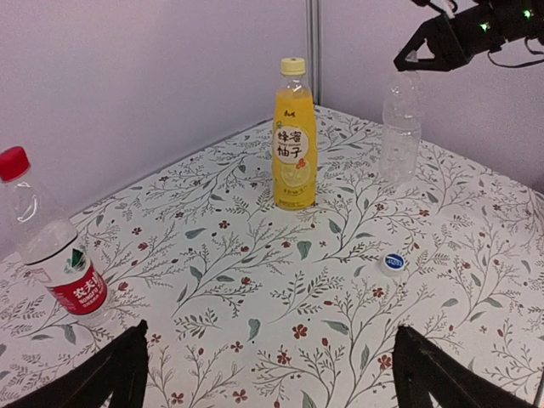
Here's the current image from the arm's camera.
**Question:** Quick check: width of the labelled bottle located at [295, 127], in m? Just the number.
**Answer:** 0.058

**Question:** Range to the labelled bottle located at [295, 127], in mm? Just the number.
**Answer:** 363

